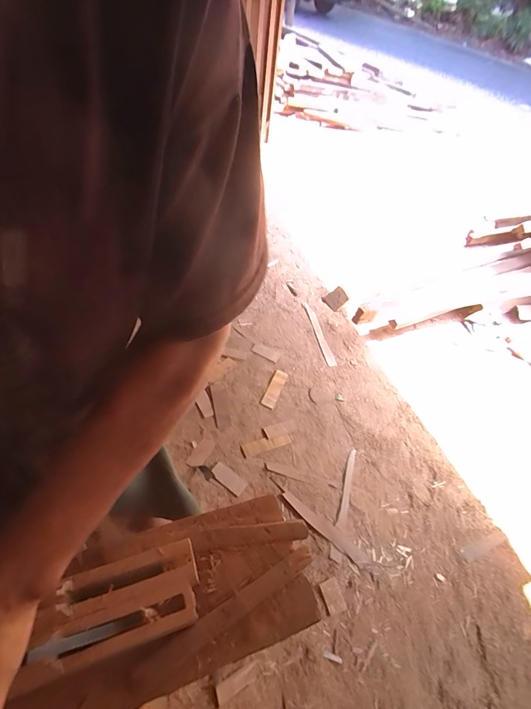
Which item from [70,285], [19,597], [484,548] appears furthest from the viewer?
[484,548]

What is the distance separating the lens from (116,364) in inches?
10.13

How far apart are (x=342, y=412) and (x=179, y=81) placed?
1399 mm

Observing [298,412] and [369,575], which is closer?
[369,575]

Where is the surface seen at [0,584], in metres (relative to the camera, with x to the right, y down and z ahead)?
(-0.174, 0.151, 0.235)

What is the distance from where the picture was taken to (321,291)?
1927 mm

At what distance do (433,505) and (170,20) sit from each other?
1.380 m

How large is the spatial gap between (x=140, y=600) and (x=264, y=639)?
161 millimetres

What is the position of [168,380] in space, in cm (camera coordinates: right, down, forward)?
(-8.0, 2.1, 29.4)

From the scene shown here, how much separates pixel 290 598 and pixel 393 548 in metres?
0.837

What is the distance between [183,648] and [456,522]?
1.079m

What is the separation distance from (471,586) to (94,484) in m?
1.207

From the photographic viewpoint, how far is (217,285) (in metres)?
0.267

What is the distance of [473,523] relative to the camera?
114.5 centimetres

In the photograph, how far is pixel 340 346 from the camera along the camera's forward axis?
5.504 ft

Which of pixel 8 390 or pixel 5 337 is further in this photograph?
pixel 8 390

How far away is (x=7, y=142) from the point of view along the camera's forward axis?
0.135m

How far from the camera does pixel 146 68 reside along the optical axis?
14.8 cm

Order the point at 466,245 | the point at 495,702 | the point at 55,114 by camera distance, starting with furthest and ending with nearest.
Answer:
the point at 466,245
the point at 495,702
the point at 55,114

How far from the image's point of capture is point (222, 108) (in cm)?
18.4

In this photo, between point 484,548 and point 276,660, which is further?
point 484,548

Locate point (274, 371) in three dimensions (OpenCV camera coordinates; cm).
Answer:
(3.9, 7.6, 155.2)

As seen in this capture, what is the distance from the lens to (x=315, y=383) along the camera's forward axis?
154.5 centimetres
